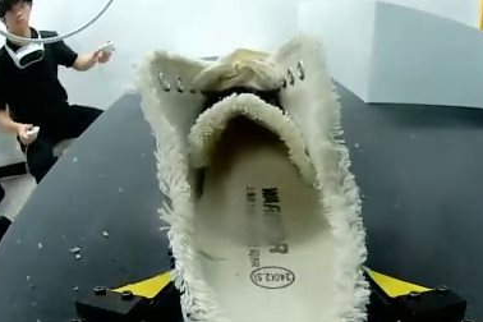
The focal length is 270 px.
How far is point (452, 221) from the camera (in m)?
0.16
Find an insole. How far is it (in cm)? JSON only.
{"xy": [265, 247], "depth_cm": 11.9}
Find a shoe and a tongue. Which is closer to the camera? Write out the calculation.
Shoe: at (260, 212), depth ≈ 13.9 cm
Tongue: at (239, 106), depth ≈ 11.7 cm
Comparison: 11.7 < 13.9
Closer: tongue
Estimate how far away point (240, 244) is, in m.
0.12
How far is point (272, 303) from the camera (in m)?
0.09
